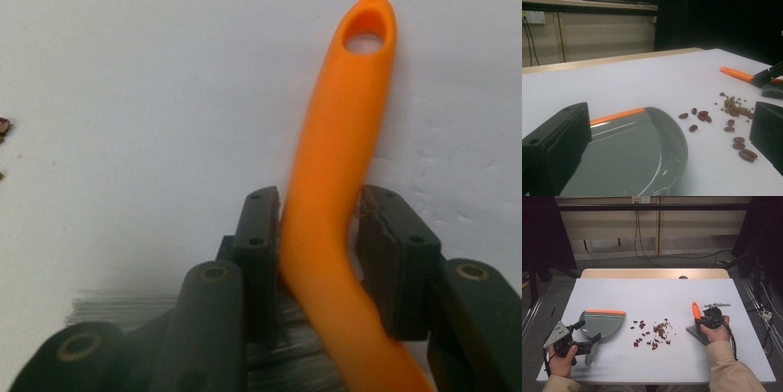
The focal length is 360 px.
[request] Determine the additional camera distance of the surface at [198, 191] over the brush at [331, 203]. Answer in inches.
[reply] 1.3
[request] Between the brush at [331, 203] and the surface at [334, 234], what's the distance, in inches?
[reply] 0.3
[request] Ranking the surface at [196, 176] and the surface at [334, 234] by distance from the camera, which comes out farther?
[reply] surface at [196, 176]
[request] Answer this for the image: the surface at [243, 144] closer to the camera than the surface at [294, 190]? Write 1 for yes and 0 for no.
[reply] 0
